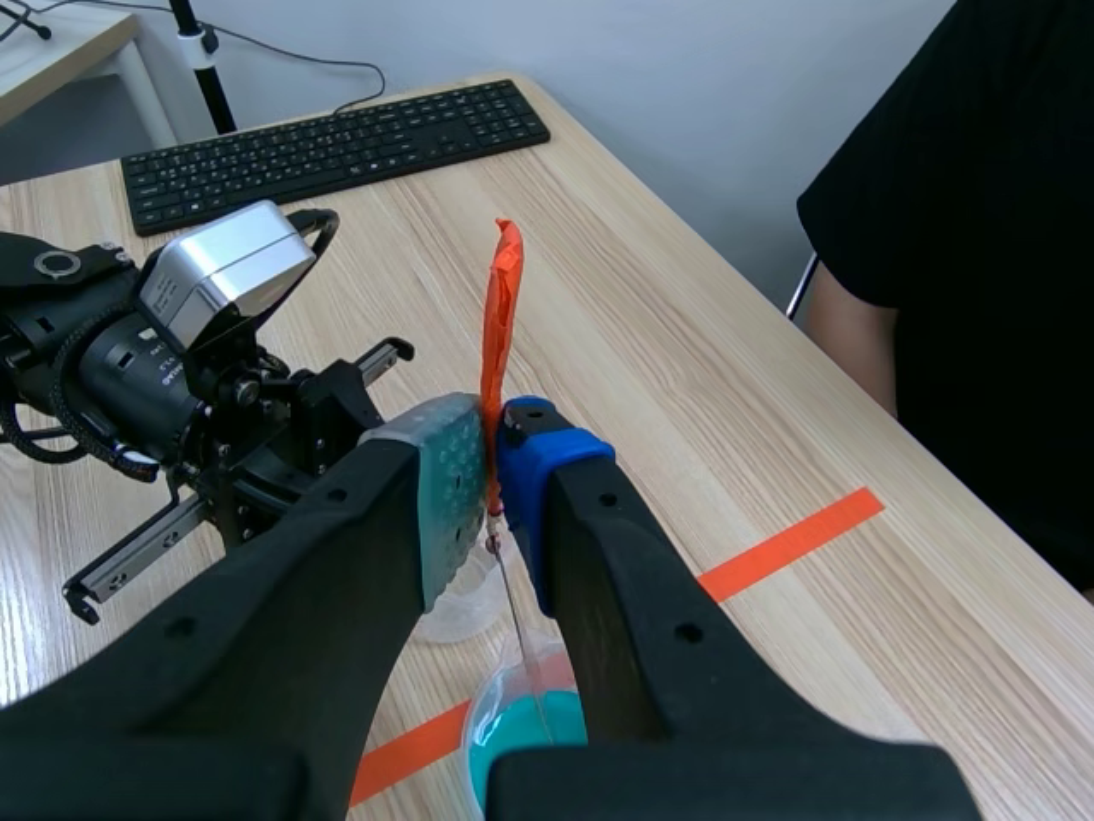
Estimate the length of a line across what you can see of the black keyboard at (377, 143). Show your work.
Physical span: about 41.6 cm
Endpoints: (129, 198), (531, 110)
Apparent span = sqrt((531 - 129)^2 + (198 - 110)^2) = 412 px
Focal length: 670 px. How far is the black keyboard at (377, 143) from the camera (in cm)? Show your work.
Depth = focal length * physical span / apparent span = 670 * 41.6 / 412 = 67.7 cm
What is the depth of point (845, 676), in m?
0.386
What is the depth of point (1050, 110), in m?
0.407
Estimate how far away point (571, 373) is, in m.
0.526
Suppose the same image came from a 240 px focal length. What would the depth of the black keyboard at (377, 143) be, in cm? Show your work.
Depth = focal length * physical span / apparent span = 240 * 41.6 / 412 = 24.2 cm
